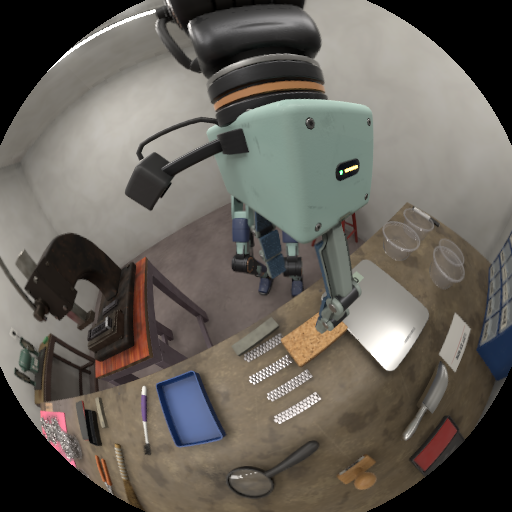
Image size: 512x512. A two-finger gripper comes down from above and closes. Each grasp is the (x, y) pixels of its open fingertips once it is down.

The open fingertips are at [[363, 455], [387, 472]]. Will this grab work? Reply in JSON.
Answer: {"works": false, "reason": "slips"}

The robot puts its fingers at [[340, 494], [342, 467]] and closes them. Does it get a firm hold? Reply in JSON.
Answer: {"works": false, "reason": "misses"}

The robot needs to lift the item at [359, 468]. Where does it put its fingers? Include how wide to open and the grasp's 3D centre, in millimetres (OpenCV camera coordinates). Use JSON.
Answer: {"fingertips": [[346, 487], [376, 464]], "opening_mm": 56, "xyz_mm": [151, 315, 40]}

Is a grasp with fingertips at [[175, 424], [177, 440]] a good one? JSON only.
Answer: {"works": false, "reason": "too_narrow"}

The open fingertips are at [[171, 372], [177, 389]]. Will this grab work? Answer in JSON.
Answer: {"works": true}

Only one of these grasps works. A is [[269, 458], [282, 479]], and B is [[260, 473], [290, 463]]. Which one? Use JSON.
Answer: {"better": "A", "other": "too_narrow"}

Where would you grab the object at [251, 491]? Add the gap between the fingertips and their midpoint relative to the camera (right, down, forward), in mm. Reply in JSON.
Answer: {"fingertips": [[271, 461], [273, 495]], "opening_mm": 90, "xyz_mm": [27, 370, 90]}

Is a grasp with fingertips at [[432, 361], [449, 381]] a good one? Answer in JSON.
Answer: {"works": false, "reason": "off_balance"}

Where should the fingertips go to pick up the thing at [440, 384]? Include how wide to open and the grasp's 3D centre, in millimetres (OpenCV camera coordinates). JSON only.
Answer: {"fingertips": [[409, 404], [431, 416]], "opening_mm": 75, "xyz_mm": [290, 272, 91]}

